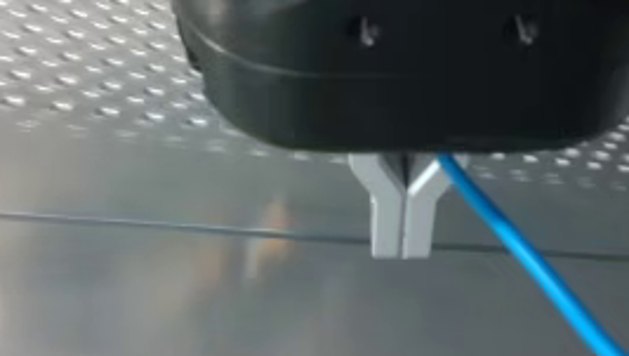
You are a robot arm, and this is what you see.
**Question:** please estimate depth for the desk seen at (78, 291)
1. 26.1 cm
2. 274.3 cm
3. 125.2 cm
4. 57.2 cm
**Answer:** 1

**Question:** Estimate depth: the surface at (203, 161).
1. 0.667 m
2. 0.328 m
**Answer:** 2

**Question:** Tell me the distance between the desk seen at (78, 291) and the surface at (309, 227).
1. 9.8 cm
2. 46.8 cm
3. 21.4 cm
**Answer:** 1

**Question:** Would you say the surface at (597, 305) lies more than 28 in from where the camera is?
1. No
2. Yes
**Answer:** 1

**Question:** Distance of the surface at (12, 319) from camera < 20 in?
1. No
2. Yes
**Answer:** 2

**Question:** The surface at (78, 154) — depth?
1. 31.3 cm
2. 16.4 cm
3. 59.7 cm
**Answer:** 1

